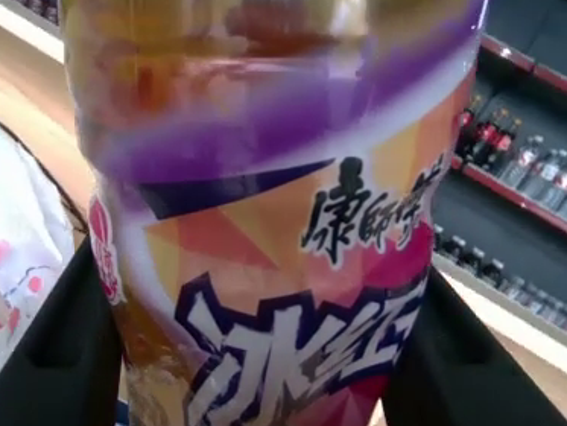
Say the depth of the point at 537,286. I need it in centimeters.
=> 204.2 centimeters
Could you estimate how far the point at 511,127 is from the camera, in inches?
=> 81.4 inches
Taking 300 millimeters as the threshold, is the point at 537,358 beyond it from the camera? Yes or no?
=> Yes
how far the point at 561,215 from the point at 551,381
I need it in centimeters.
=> 145.5 centimeters
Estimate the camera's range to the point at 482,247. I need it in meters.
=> 2.042 meters
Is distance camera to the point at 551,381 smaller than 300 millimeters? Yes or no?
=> No
